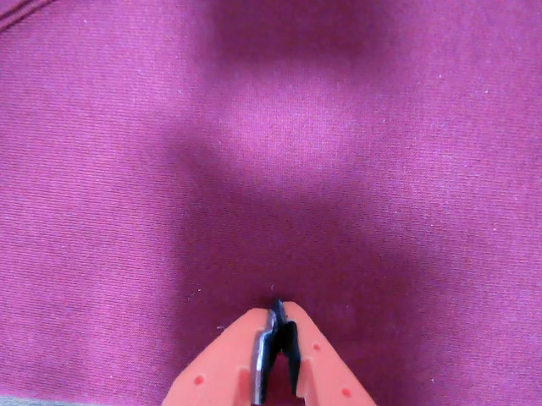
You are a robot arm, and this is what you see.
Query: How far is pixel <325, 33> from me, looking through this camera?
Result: 11.1 centimeters
